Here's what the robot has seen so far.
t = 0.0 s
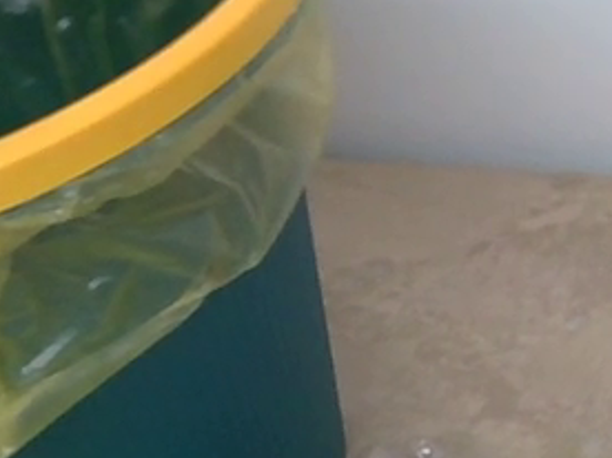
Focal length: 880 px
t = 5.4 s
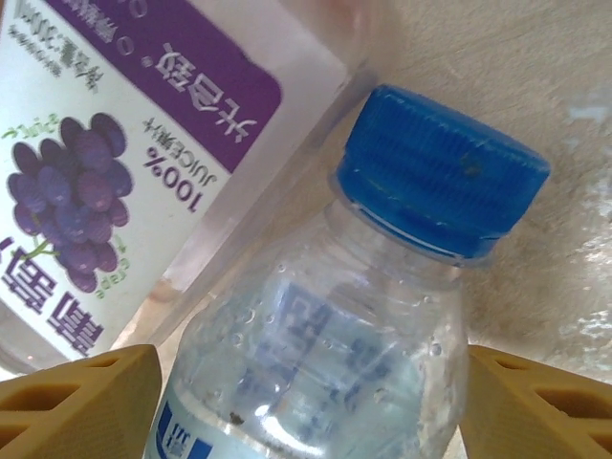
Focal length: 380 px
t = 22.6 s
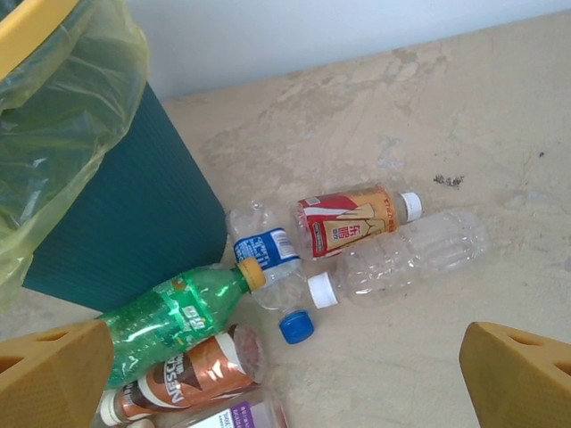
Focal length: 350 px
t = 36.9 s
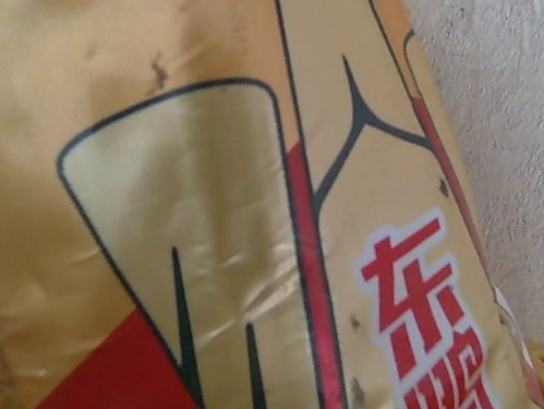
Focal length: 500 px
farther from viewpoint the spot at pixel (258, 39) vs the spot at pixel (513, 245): spot at pixel (513, 245)
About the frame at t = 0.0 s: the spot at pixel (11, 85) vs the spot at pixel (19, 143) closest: spot at pixel (19, 143)
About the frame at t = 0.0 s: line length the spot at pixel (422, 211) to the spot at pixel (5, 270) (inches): 17.7
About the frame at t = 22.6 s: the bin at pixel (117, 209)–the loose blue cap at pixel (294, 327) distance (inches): 7.3
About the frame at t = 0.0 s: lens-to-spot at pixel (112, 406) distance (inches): 12.0
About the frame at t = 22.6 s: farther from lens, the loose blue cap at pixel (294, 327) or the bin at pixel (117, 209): loose blue cap
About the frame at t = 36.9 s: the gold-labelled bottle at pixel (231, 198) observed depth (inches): 1.9
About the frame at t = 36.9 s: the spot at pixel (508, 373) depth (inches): 2.3
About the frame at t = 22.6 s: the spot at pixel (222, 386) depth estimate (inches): 11.5
